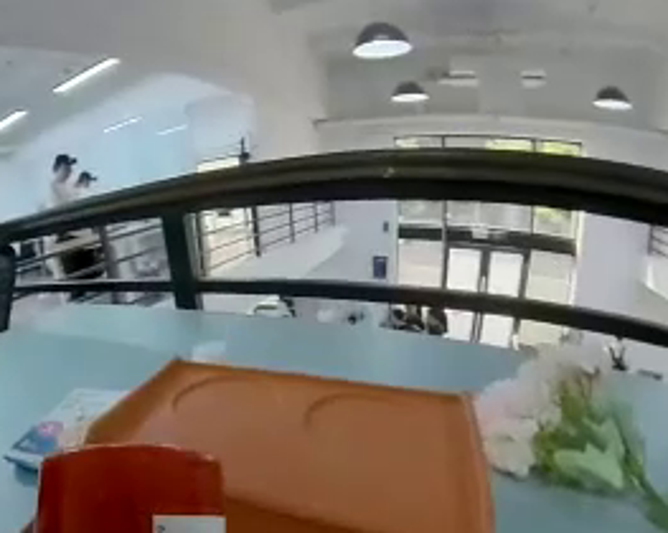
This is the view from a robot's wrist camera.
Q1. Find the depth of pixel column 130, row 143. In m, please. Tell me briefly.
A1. The distance between the lens and pixel column 130, row 143 is 4.041 metres.

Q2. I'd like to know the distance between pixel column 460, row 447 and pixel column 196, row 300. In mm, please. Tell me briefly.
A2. Pixel column 460, row 447 and pixel column 196, row 300 are 723 millimetres apart.

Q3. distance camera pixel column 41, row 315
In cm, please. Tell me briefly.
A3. The depth of pixel column 41, row 315 is 71.4 centimetres.

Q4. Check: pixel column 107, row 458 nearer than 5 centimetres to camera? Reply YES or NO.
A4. NO

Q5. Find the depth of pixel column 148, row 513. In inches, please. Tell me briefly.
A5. From the viewpoint of this photo, pixel column 148, row 513 is 2.6 inches away.

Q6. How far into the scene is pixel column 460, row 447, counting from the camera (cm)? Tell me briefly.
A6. Pixel column 460, row 447 sits 23.8 centimetres from the camera.

